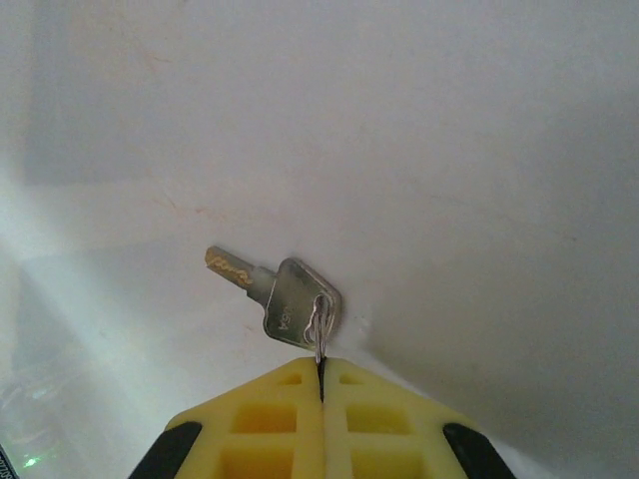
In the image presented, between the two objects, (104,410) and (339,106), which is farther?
(104,410)

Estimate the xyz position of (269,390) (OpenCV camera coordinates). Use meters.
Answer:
(-0.009, 0.029, 0.074)

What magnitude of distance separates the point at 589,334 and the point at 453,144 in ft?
0.146

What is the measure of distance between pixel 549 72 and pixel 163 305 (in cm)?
14.2

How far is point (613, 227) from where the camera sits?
2.67 inches

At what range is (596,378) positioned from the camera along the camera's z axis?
73 millimetres

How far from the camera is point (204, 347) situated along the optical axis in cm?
14.1

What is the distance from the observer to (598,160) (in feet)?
0.221

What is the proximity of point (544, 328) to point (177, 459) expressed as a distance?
6.9 cm

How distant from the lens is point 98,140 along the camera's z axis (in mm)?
159

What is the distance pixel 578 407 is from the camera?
0.076m

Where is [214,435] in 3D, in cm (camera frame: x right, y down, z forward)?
(-1.6, 3.0, 6.1)

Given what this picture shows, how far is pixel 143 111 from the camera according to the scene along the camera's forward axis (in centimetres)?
13.9

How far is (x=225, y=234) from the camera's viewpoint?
125 millimetres

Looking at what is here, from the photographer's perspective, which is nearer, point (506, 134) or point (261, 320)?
point (506, 134)

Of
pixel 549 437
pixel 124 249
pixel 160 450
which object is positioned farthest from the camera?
pixel 124 249

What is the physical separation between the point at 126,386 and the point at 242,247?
0.364 ft

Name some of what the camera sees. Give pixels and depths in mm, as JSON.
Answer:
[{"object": "white table", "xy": [450, 150], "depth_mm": 81}]
